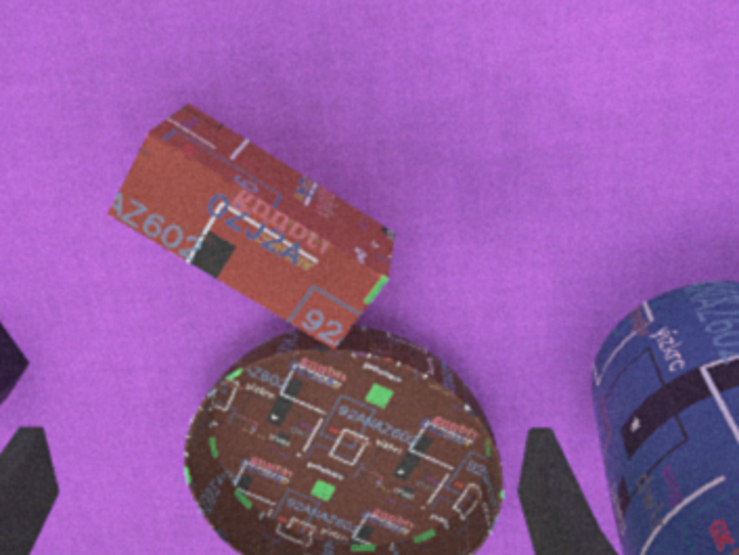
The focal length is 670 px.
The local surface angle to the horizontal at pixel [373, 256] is 89°.
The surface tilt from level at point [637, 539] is 88°.
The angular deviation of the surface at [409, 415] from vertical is 90°.
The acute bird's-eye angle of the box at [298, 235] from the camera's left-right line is 33°.
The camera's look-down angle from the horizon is 60°.
